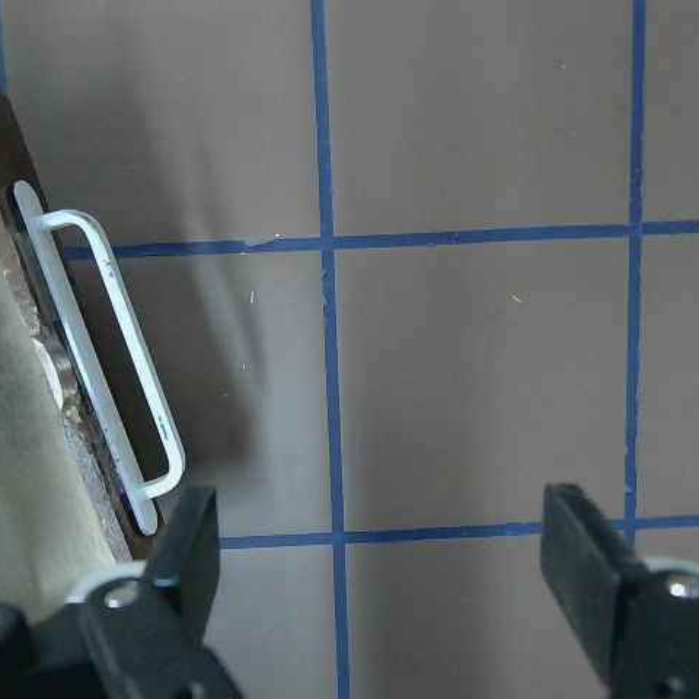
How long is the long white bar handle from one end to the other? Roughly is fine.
16 centimeters.
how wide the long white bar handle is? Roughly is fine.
4 centimeters.
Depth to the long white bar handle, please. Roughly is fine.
36 centimeters.
